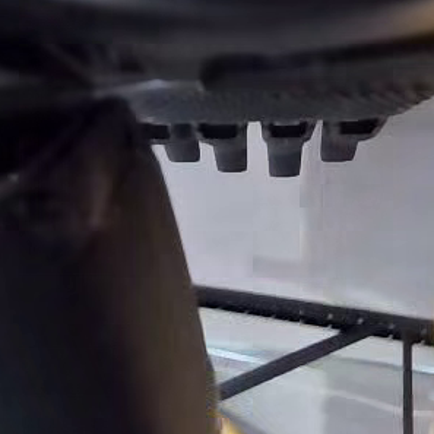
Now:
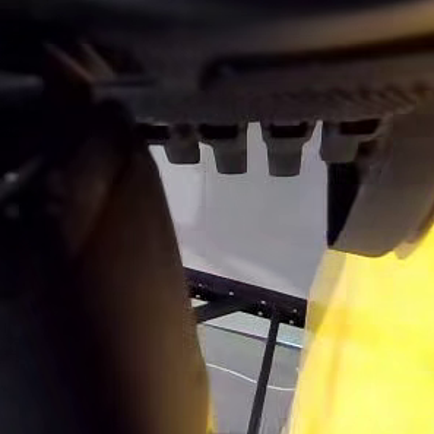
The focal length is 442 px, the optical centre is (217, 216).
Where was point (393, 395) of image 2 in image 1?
out of view
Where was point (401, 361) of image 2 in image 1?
out of view
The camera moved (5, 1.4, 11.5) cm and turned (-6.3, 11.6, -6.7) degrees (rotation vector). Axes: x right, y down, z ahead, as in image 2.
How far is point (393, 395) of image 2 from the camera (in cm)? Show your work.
Same point in image 1: out of view, so can't triangulate
Depth by eye ≈ 19.4 cm
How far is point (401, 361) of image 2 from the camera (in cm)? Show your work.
Same point in image 1: out of view, so can't triangulate
Depth by eye ≈ 19.8 cm
